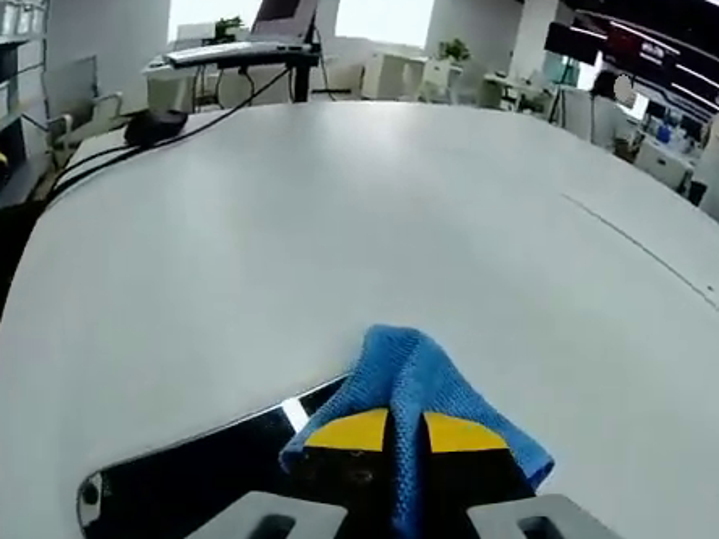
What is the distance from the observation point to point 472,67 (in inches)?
112.31

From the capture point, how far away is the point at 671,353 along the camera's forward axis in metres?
0.167

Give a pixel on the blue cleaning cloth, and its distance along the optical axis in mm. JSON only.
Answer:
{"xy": [408, 374], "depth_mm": 123}

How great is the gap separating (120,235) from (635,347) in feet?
1.262

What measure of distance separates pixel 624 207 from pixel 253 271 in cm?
50.9

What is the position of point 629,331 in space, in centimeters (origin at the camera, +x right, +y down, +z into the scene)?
(19.2, 4.7, 18.6)

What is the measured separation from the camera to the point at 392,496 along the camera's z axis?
3.14 inches

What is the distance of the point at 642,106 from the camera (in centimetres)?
174.0

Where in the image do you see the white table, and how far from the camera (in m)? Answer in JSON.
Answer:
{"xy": [384, 225], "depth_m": 0.258}

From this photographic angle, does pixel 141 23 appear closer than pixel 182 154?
No

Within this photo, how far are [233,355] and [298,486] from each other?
0.098 m

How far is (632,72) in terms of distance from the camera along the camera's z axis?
1677 mm

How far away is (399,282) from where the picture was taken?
8.15 inches

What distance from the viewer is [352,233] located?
24.5 centimetres

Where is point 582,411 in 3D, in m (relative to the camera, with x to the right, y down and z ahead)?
(0.113, 0.075, 0.137)

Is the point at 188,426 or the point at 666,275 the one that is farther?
the point at 666,275

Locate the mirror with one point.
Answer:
(198, 476)

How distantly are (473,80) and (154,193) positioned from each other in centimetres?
349.4

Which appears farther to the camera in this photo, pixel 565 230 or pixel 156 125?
pixel 156 125

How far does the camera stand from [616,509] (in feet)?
0.299
